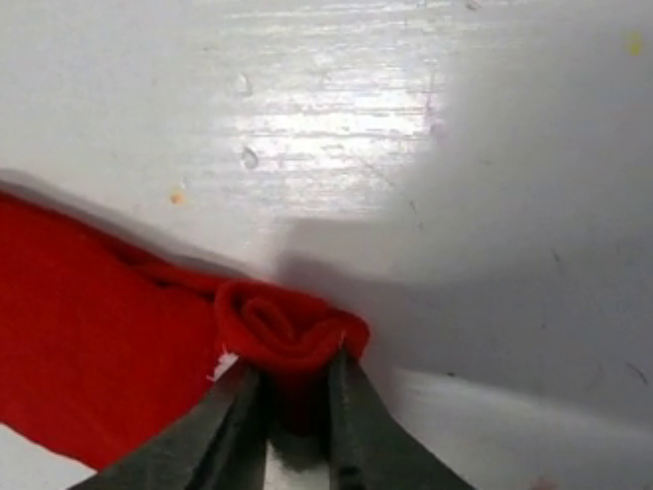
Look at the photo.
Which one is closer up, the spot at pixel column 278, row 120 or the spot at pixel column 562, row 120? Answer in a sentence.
The spot at pixel column 562, row 120 is nearer the lens.
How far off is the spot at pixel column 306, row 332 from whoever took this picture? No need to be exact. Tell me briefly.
Close to 15 centimetres.
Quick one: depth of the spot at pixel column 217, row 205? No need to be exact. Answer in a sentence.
The depth is 15 centimetres.
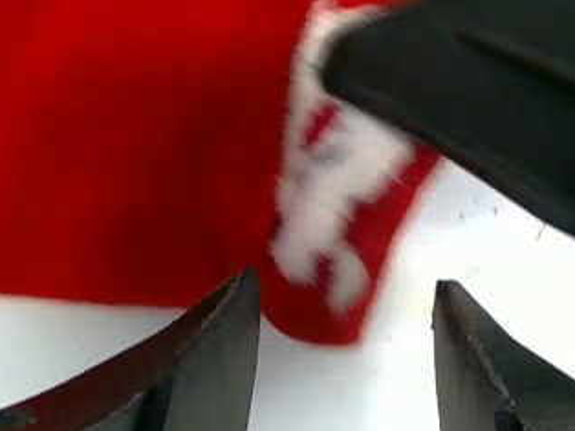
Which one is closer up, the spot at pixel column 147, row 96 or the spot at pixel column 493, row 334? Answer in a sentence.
The spot at pixel column 493, row 334 is nearer the lens.
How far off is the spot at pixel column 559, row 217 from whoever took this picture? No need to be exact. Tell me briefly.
Close to 12 centimetres.
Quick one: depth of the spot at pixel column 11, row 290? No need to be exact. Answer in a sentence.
The depth is 15 centimetres.
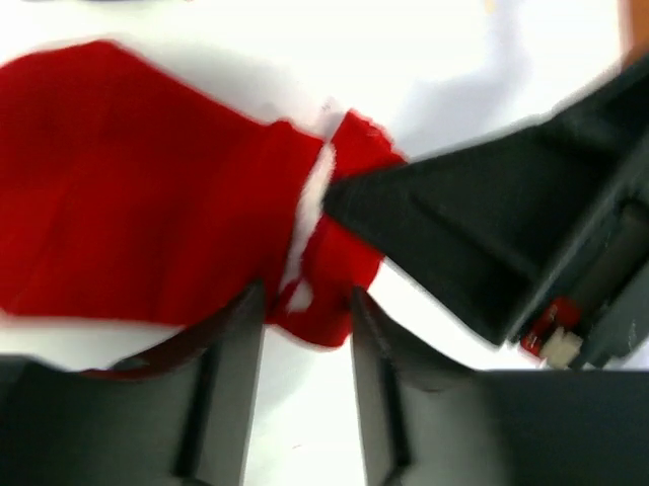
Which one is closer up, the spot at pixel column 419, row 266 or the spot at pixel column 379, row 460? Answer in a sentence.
The spot at pixel column 379, row 460 is nearer the lens.
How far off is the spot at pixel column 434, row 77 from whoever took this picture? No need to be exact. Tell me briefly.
Close to 20 centimetres.
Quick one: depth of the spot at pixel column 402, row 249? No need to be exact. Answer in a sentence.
The depth is 13 centimetres.
